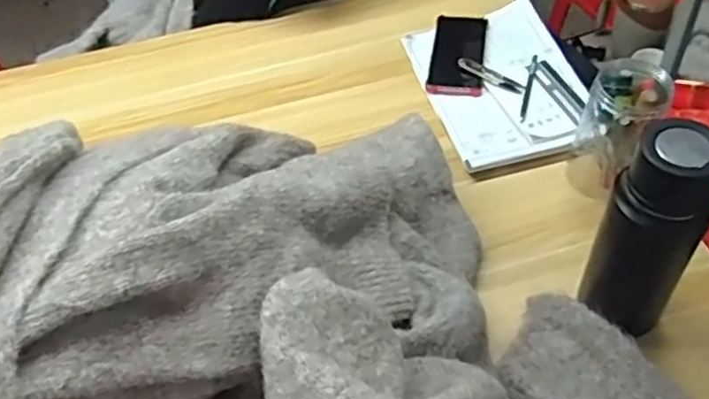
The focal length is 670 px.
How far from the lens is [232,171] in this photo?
28.84 inches

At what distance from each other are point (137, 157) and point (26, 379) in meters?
0.26

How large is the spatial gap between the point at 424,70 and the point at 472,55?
0.07 metres

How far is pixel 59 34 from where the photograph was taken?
221.5cm

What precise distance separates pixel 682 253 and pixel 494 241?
8.70 inches

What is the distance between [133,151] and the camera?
68.0 cm

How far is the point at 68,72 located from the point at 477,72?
1.997 feet

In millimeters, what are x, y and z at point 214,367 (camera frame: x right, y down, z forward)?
(-114, 136, 545)

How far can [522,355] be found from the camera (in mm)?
675

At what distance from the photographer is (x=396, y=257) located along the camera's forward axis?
67.9cm

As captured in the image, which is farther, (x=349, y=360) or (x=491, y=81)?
(x=491, y=81)

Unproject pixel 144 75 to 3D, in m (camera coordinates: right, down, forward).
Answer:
(-0.313, -0.185, 1.006)

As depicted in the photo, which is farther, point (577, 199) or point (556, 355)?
point (577, 199)

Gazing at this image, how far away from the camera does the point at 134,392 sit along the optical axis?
20.52 inches

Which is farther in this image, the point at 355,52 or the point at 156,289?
the point at 355,52

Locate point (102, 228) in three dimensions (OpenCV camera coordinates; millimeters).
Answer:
(-207, 24, 554)

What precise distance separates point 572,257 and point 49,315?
538mm

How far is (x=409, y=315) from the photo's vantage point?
0.64m

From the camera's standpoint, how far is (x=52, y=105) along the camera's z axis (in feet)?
3.15

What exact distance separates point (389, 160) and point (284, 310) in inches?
10.92

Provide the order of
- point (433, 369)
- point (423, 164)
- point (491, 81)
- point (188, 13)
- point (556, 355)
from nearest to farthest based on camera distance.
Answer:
point (433, 369)
point (556, 355)
point (423, 164)
point (491, 81)
point (188, 13)

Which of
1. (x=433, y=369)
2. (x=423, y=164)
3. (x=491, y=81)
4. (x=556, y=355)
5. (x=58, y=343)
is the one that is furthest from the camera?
(x=491, y=81)

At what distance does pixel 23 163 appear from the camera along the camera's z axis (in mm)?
584
